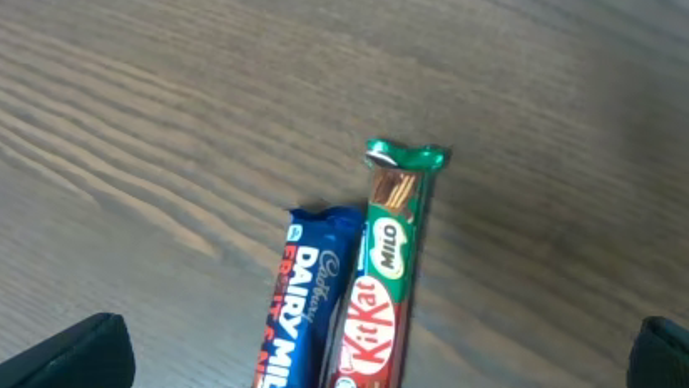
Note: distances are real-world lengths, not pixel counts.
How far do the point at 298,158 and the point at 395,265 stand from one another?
83mm

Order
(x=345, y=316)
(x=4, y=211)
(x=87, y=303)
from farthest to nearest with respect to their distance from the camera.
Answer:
1. (x=4, y=211)
2. (x=87, y=303)
3. (x=345, y=316)

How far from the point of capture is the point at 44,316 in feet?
0.934

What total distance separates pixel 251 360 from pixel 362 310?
6.1cm

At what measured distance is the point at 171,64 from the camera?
322 mm

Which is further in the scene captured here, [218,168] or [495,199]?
[218,168]

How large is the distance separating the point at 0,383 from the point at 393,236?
0.193 metres

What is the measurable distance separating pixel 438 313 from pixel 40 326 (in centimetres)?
19.8

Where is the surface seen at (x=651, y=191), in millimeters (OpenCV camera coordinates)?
(154, -1, 264)

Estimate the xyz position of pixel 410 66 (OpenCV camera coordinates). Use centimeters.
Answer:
(3.8, -7.3, 30.2)

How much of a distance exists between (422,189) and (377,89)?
0.070 m

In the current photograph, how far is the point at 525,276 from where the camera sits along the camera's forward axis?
0.260m

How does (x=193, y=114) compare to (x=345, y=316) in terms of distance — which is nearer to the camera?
(x=345, y=316)

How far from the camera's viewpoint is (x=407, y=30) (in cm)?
30.9

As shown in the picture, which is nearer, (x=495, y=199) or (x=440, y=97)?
(x=495, y=199)

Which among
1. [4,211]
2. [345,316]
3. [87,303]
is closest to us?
[345,316]

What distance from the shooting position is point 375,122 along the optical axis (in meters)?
0.294

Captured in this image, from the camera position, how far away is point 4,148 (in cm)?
31.8

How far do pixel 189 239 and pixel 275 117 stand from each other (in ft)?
0.260

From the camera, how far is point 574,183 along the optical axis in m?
0.271

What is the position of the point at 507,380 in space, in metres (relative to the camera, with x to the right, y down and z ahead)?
(0.074, 0.084, 0.248)

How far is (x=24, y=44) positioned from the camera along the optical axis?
340mm

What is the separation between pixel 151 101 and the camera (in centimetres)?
31.5
